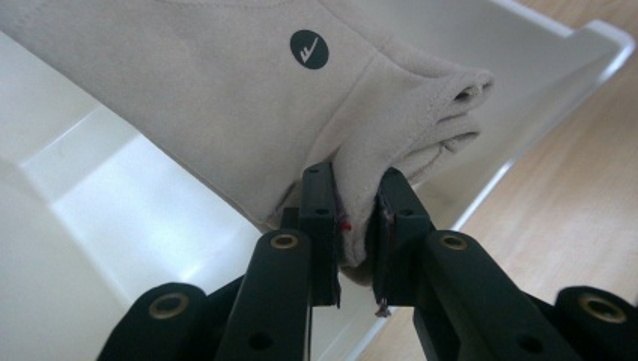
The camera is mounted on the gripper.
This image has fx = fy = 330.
Need the farther of the surface at <104, 260> and the surface at <220, 101> from the camera. the surface at <104, 260>
Need the farther of the surface at <146, 169> and the surface at <220, 285> from the camera. the surface at <146, 169>
Need the farther of the surface at <33, 218> and the surface at <312, 145> from the camera. the surface at <33, 218>
What depth does the camera see the surface at <620, 245> at? Say it as you would aloud. two hundred ten millimetres
